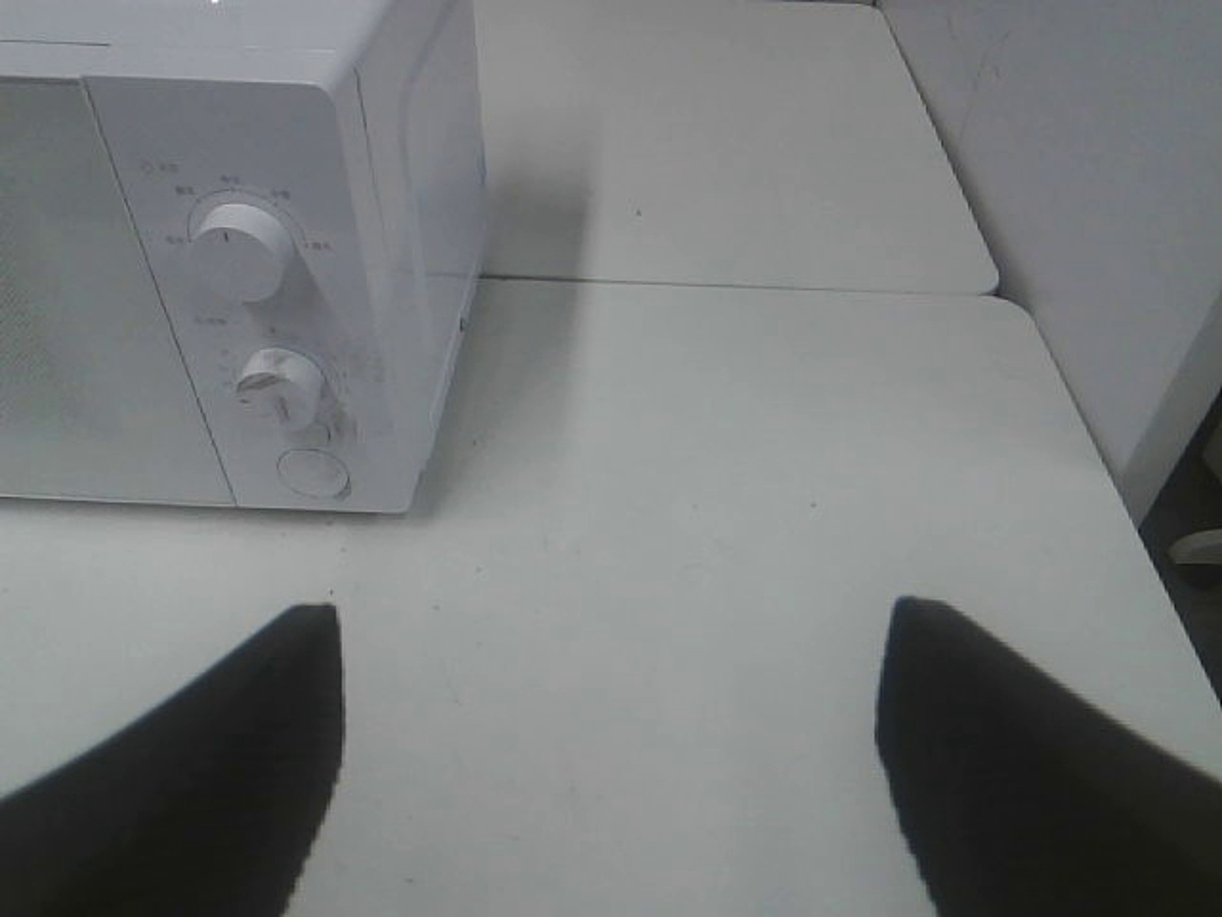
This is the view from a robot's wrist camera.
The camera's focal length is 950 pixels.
**If you convert top-origin pixel y to y-up coordinates using y' = height - y, which has the smaller y', the round dial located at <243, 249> or the round button located at <312, 472>?**
the round button

**Is it false that the round dial sits right of the photo's centre?**
yes

**Would the round dial mostly fit inside a crop of the image's right half?**
no

**Suppose the picture is drawn on a screen starting at its bottom row. Which shows up first, the round dial or the round button located at <312, 472>?**
the round button

